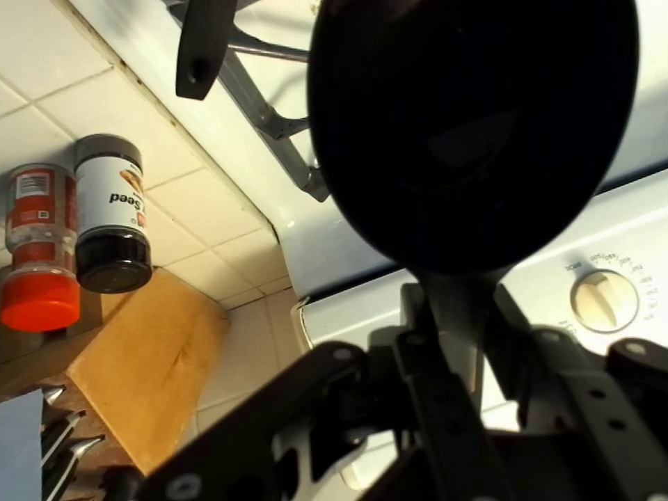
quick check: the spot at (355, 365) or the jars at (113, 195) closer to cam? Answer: The spot at (355, 365)
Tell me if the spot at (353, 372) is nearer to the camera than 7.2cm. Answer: No
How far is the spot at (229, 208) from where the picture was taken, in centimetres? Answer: Approx. 48.7cm
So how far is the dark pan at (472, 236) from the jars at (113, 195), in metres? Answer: Approx. 0.274m
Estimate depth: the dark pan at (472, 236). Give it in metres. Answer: Approx. 0.158m
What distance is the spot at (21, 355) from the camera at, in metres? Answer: Approx. 0.419m
